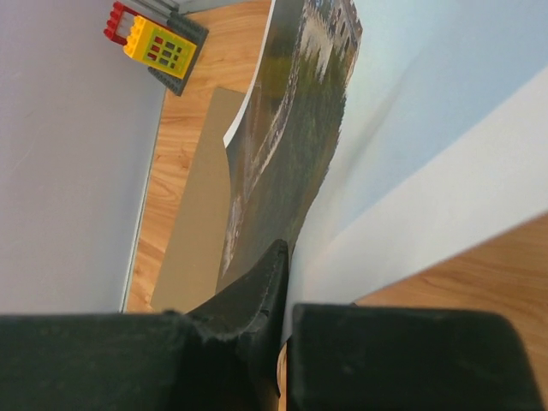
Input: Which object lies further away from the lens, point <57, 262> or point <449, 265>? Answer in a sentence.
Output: Given point <57, 262> and point <449, 265>, the farther one from the lens is point <57, 262>.
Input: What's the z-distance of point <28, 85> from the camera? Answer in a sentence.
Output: The distance between the camera and point <28, 85> comes out to 639 mm.
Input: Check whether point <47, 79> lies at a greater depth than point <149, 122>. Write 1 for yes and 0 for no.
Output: 0
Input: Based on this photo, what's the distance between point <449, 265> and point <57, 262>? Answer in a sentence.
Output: The estimated distance from point <57, 262> to point <449, 265> is 706 mm.
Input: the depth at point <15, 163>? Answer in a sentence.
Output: Looking through the camera, point <15, 163> is about 652 mm away.
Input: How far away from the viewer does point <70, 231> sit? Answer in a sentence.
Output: Along the camera's viewing axis, point <70, 231> is 740 mm out.
